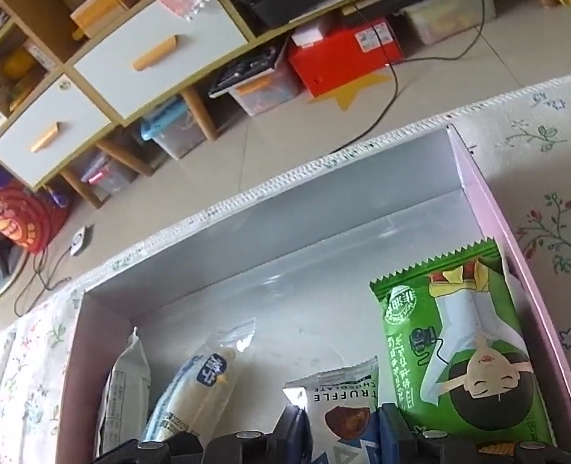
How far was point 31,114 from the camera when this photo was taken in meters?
0.919

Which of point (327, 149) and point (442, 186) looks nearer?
point (442, 186)

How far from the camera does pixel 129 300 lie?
265 mm

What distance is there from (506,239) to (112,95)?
3.097 ft

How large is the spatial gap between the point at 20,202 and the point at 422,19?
1.156 m

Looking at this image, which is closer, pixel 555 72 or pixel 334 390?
pixel 334 390

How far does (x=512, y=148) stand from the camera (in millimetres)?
215

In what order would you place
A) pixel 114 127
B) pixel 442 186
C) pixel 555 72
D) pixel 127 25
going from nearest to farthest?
1. pixel 442 186
2. pixel 555 72
3. pixel 127 25
4. pixel 114 127

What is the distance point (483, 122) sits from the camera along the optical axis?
236mm

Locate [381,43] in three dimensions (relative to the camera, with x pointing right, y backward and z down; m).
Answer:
(0.177, -0.830, -0.381)

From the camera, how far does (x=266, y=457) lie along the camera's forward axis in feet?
0.284

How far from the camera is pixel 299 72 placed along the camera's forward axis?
88.4cm

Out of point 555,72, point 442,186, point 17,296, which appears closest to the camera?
point 442,186

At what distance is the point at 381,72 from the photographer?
0.870m

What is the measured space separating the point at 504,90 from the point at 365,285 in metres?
0.631

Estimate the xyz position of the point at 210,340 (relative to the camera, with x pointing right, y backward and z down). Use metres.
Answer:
(-0.041, -0.237, 0.057)

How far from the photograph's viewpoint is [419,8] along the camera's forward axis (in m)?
0.785

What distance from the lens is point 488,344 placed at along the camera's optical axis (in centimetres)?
12.5

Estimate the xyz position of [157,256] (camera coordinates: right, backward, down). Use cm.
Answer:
(-7.1, -24.4, 1.2)

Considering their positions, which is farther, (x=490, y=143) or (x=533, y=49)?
(x=533, y=49)

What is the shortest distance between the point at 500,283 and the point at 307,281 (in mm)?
109

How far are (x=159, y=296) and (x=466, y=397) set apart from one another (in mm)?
197

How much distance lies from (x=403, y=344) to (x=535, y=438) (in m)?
0.052
